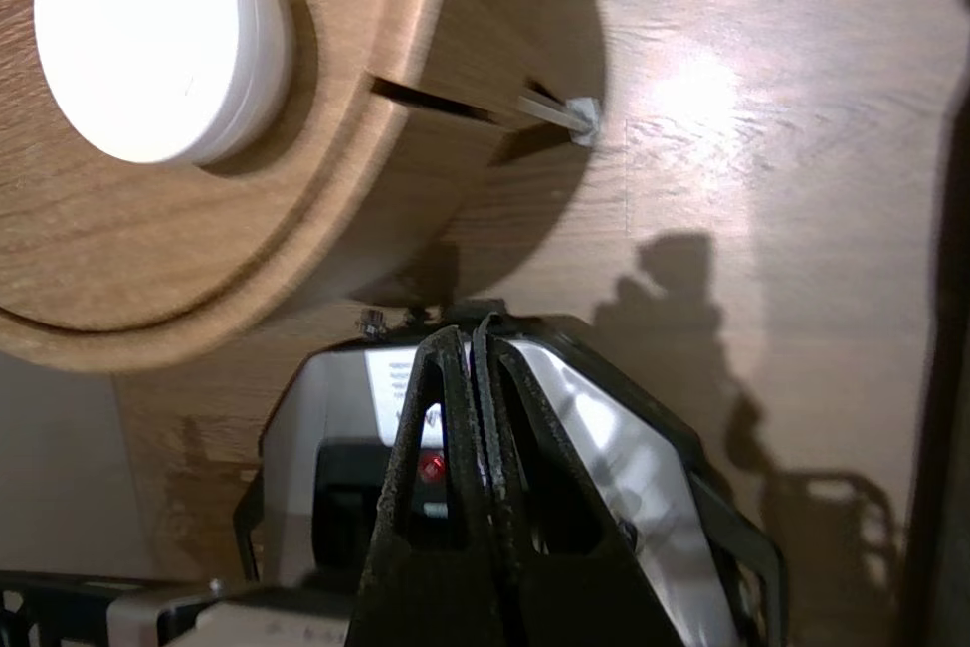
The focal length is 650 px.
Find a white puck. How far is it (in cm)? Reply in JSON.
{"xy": [164, 68], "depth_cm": 19.9}
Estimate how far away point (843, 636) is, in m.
0.790
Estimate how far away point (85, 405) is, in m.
1.088
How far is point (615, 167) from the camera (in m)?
0.768
